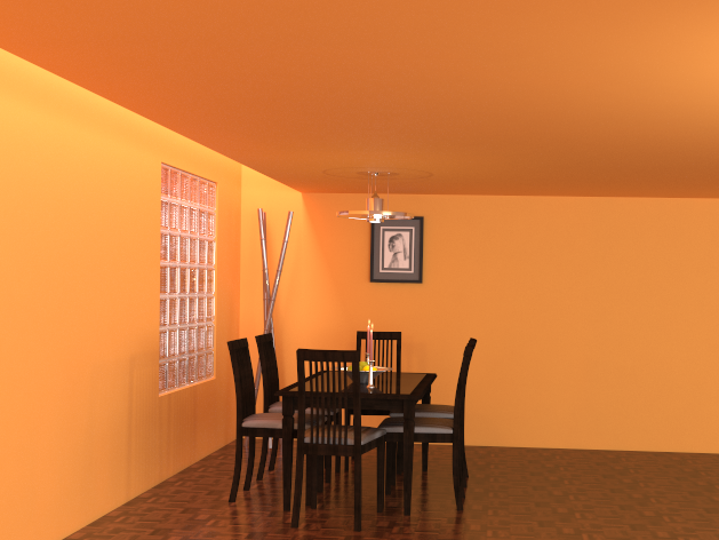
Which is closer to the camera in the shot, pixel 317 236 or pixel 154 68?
pixel 154 68

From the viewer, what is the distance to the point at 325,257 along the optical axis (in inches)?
277

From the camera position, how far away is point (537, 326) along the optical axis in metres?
6.84

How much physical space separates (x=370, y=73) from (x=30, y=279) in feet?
5.62

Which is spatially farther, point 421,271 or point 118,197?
point 421,271

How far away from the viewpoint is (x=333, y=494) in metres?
5.21

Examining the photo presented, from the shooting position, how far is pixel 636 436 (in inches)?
265

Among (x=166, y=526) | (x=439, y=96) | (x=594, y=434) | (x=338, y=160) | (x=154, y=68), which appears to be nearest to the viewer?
(x=154, y=68)

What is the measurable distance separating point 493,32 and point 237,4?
627 mm

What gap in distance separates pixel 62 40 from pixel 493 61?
1.15 meters

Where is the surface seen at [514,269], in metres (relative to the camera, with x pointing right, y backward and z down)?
(1.06, -6.86, 0.00)

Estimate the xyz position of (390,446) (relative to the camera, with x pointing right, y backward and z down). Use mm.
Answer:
(160, -5219, 916)

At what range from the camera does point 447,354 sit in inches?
272

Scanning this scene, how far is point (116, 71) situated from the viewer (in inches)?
124

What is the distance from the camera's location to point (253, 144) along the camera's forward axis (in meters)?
4.68

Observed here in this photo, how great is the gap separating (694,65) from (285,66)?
1160 millimetres

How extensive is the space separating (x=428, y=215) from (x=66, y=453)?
3.34 metres

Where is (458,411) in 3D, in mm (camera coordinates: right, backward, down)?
(484, -4885, 687)

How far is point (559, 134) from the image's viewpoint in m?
4.11

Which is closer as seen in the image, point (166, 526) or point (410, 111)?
point (410, 111)

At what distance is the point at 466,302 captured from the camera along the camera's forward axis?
6902 mm

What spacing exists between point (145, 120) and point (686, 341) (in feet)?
12.4

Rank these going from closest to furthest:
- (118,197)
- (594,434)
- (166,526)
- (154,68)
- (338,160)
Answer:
(154,68), (166,526), (118,197), (338,160), (594,434)
